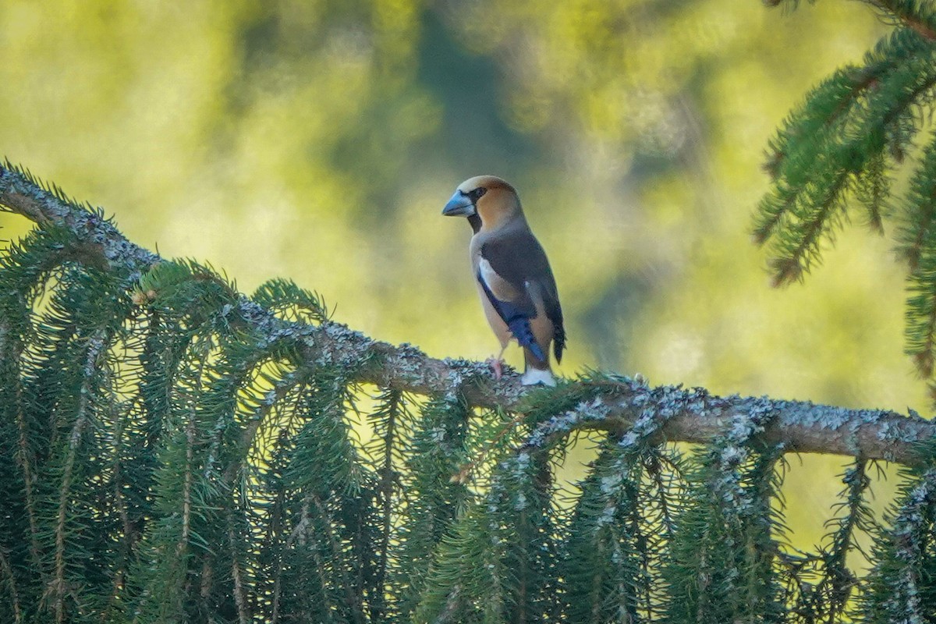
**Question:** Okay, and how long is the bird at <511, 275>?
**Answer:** 16.0cm

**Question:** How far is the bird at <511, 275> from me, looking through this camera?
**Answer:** 116.7cm

